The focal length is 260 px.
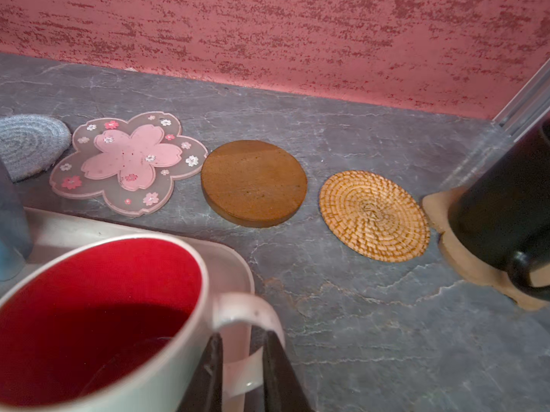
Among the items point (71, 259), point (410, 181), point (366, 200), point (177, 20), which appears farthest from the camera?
point (177, 20)

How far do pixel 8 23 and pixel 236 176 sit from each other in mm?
443

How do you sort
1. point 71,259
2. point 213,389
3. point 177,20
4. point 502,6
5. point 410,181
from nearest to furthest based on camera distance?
point 213,389 < point 71,259 < point 410,181 < point 177,20 < point 502,6

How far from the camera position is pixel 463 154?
0.382 meters

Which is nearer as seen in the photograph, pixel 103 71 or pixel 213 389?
pixel 213 389

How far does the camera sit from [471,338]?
0.733 ft

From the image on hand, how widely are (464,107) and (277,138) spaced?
1.161 ft

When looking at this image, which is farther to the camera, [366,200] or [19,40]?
[19,40]

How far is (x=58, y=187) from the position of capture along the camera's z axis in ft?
0.711

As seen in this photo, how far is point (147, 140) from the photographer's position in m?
0.280

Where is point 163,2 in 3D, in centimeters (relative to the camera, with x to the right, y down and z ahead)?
(-15.5, -26.3, 33.6)

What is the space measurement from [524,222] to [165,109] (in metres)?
0.374

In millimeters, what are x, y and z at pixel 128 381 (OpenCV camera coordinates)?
(-41, 46, 67)

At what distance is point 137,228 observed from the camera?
214 millimetres

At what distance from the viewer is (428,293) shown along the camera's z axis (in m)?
0.239

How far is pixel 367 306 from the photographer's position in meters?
0.219

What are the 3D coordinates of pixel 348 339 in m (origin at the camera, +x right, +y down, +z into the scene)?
(0.052, 0.092, 0.200)

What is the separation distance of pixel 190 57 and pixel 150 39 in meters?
0.062

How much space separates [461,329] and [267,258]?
158 mm

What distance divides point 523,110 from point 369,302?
442mm

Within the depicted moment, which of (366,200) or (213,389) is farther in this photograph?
(366,200)

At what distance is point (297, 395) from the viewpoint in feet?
0.223

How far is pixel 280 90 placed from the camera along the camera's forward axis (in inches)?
15.86
